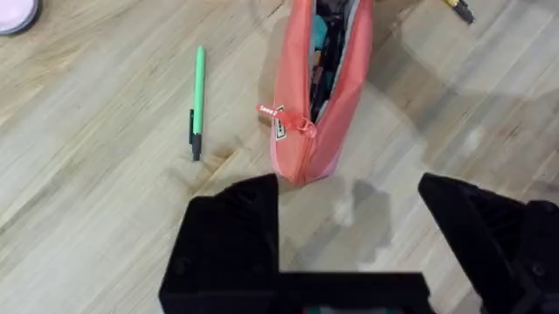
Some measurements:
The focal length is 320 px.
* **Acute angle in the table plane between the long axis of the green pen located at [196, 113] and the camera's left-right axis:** 89 deg
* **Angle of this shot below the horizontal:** 81 deg
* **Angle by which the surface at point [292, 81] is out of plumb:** 23 deg
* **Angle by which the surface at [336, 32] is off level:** 30 deg
